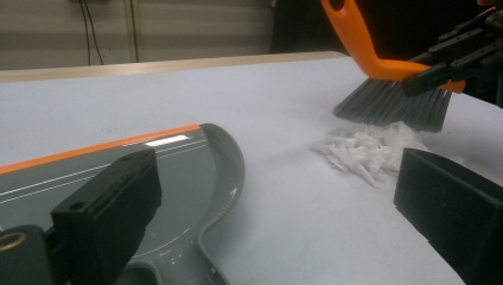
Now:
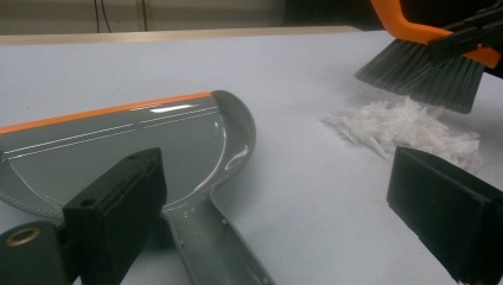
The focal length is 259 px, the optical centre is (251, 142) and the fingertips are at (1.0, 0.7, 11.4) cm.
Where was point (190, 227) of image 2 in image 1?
[178, 275]
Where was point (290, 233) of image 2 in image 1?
[282, 273]
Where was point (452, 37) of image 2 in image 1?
[425, 75]
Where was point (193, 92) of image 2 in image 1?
[183, 125]
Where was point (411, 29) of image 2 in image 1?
[384, 68]
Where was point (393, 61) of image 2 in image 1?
[370, 98]
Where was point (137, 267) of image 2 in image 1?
out of view
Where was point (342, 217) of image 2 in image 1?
[335, 253]
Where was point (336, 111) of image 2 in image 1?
[324, 139]
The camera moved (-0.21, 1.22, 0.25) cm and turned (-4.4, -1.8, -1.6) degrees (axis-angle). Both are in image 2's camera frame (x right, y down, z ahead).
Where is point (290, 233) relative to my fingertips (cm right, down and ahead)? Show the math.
Match in image 1: (282, 273)
Lens distortion: small
Without the rotation = (282, 273) rotated by (4.4, 1.8, 1.6) degrees = (286, 250)
Parallax in y = 250 - 233 = 17 px
Pixels from centre = 250 - 142 = 108 px
Depth = (focal length * move down - pixels from centre * move ahead) / parallax = (259 * 1.22 - 108 * 0.25) / 17 = (315.98 - 27) / 17 = 288.98 / 17 = 17.0 cm
Right of the camera = (x - centre x) * depth / focal length = (290 - 251) * 17.0 / 259 = 2.6 cm
Down from the camera = (y - centre y) * depth / focal length = (233 - 142) * 17.0 / 259 = 6.0 cm
From the fingertips = (right, down, depth) - fingertips = (2.6, 6.0, 17.0) - (1.0, 0.7, 11.4) = (1.6, 5.3, 5.6) cm
Would the fingertips close on that exact spot? no
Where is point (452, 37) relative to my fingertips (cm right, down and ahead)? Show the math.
Match in image 1: (425, 75)
Lens distortion: too large to triangulate
Depth by eye: about 25.6 cm
Right of the camera: about 20.1 cm
Down from the camera: about -10.6 cm
From the fingertips = (right, down, depth) - fingertips = (20.1, -10.6, 25.6) - (1.0, 0.7, 11.4) = (19.1, -11.3, 14.2) cm
Would the fingertips close on that exact spot? no
